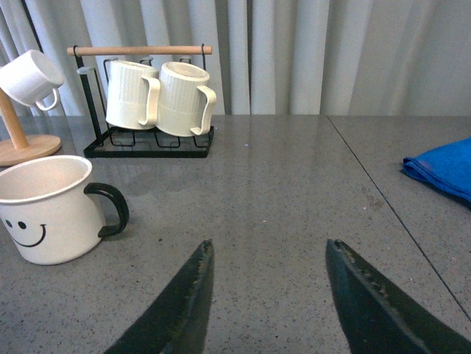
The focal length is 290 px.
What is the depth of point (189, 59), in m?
0.512
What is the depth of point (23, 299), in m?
0.271
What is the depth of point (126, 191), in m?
0.432
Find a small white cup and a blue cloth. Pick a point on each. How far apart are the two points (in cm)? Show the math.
Small white cup: pixel (135, 85), depth ≈ 45.7 cm
Blue cloth: pixel (444, 166), depth ≈ 43.8 cm
Offset across the image ≈ 48.9 cm
Depth offset = 45.7 − 43.8 = 1.9 cm
Distance = √(offset across the image² + depth offset²) = √(48.9² + 1.9²) = 48.9 cm
